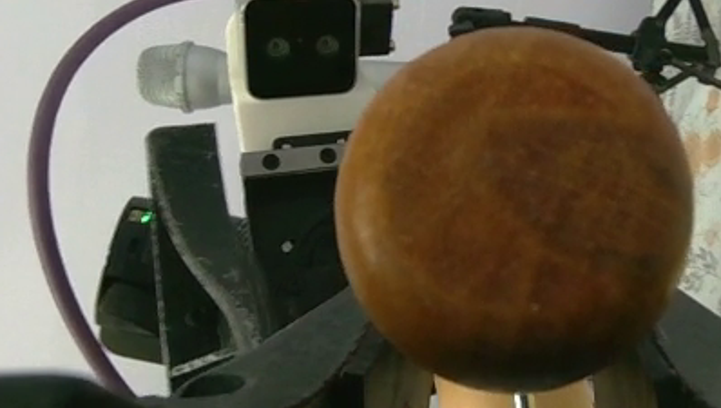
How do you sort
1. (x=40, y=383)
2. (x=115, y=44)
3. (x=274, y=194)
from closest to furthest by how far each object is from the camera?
(x=40, y=383)
(x=274, y=194)
(x=115, y=44)

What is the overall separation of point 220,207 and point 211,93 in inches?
12.52

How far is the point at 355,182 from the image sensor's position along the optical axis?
0.082m

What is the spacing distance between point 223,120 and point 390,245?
727 mm

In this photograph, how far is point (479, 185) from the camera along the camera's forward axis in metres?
0.077

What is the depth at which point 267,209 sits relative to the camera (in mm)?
291

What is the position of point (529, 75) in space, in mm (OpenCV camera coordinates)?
(17, -13, 77)

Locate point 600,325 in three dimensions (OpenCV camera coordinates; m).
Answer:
(0.024, 0.012, 0.076)

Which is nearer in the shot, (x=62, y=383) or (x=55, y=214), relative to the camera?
(x=62, y=383)

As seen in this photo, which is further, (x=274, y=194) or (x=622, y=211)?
(x=274, y=194)

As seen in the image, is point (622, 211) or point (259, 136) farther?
point (259, 136)

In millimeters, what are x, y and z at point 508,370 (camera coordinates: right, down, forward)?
(15, 17, 79)

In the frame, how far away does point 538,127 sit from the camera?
7.6 cm

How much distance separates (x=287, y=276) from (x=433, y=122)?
0.201 metres

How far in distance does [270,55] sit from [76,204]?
22.18 inches

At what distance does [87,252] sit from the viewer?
80.6 centimetres

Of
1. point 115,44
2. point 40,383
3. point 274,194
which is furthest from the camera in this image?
point 115,44

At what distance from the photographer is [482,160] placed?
0.077 metres

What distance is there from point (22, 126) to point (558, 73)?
800 mm

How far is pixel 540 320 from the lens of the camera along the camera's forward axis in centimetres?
7.6

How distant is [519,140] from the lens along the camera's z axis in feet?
0.251

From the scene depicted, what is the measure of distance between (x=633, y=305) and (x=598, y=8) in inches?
31.54

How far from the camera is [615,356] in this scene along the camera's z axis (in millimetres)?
80
